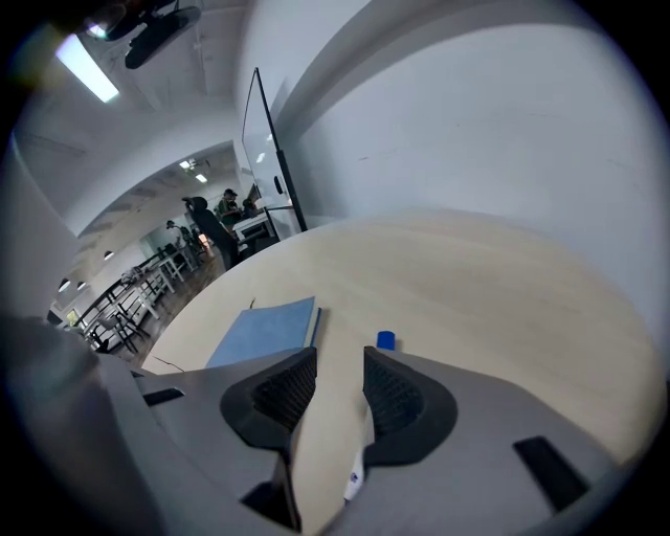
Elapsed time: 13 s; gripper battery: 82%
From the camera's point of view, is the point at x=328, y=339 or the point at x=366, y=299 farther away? I think the point at x=366, y=299.
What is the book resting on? The book is resting on the light wooden tabletop.
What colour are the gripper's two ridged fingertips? Black
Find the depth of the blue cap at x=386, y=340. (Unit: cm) Roughly 14.6 cm from the viewpoint.
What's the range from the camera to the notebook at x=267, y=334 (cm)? Around 19.1 cm.
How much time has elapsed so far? 13 seconds
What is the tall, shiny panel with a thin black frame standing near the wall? It looks like a whiteboard or glass board on a stand.
